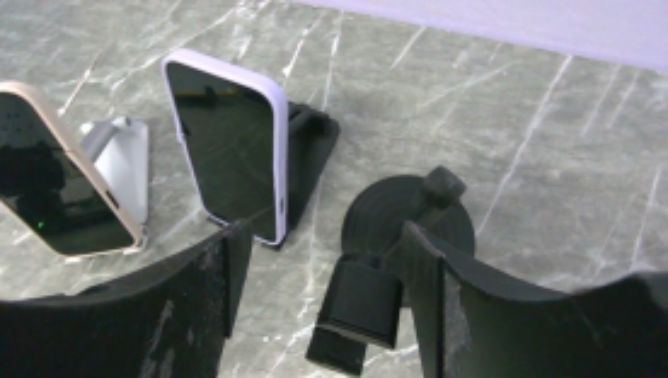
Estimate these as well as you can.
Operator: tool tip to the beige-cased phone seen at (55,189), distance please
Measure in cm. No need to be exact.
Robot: It measures 23 centimeters.
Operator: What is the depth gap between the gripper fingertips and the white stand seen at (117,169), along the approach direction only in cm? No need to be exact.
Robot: Approximately 14 centimeters.
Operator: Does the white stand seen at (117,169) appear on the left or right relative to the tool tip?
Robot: Left, judging by the image.
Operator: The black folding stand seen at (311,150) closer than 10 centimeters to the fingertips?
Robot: No.
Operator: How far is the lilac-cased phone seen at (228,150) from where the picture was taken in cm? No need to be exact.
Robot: The lilac-cased phone seen at (228,150) sits about 22 centimeters away.
